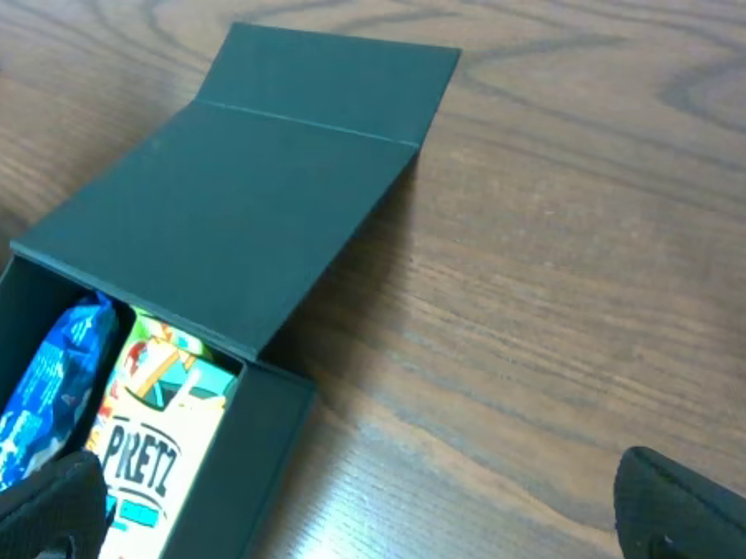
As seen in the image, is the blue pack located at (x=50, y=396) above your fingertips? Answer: yes
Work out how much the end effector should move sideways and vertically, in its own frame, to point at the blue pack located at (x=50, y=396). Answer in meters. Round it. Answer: left 0.20, down 0.13
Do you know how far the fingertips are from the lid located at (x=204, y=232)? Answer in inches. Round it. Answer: 10
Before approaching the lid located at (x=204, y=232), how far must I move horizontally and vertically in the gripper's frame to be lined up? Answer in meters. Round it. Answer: left 0.09, down 0.03
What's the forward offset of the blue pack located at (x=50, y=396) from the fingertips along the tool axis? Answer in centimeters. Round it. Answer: 21
